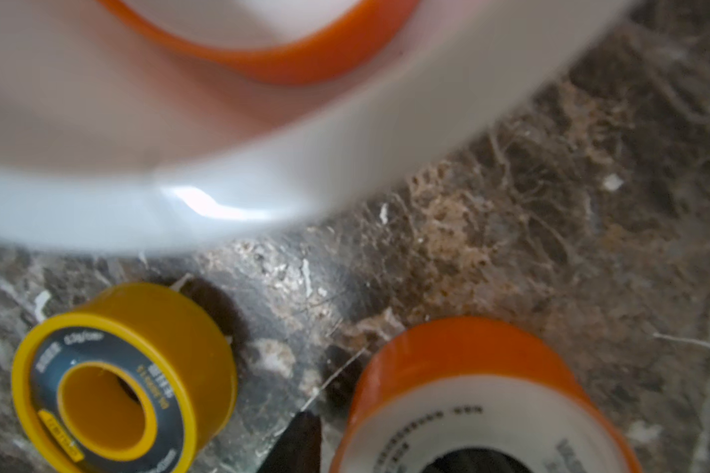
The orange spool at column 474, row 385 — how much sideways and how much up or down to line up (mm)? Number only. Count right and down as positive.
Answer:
+19, -30
